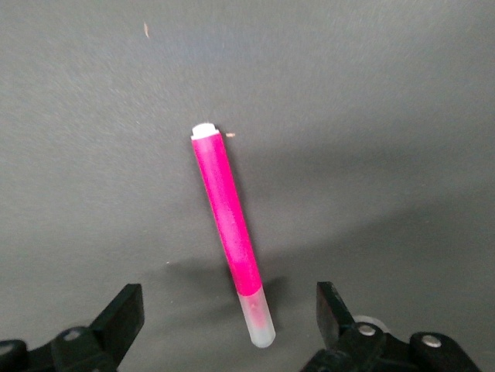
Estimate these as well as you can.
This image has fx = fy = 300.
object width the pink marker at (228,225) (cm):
1.6
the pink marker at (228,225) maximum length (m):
0.141
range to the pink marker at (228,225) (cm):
16.9
